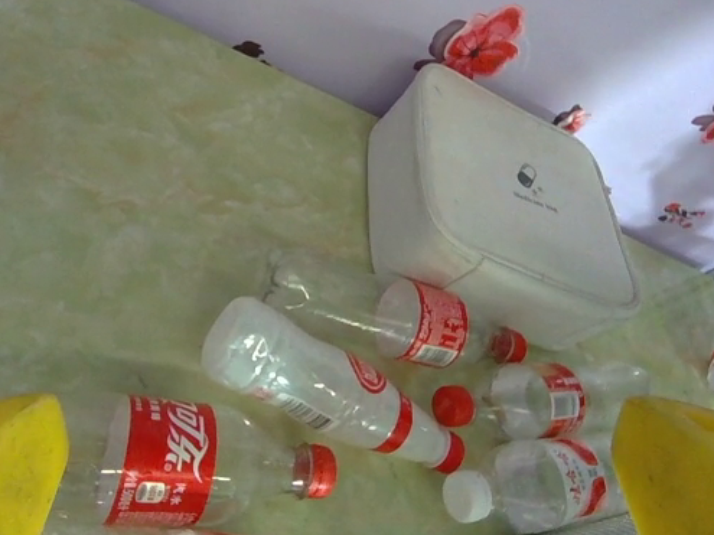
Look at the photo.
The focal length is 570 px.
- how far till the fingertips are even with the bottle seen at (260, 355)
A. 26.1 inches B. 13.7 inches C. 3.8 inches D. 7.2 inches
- D
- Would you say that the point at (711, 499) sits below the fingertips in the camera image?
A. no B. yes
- B
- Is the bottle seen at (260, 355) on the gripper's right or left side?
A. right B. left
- B
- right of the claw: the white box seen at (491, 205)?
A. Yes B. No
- A
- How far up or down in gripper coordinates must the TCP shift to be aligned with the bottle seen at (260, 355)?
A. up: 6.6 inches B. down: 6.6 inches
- B
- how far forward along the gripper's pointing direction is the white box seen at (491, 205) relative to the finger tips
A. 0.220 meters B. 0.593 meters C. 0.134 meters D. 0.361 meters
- D
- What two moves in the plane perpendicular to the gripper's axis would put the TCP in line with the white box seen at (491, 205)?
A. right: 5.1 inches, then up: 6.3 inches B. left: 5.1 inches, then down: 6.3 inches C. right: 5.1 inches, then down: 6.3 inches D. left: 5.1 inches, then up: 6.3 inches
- C
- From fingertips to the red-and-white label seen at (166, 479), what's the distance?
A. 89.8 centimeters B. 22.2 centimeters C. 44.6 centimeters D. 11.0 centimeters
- B
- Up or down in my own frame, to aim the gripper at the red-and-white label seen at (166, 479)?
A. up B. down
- B
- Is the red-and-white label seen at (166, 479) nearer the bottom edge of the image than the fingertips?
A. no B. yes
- B
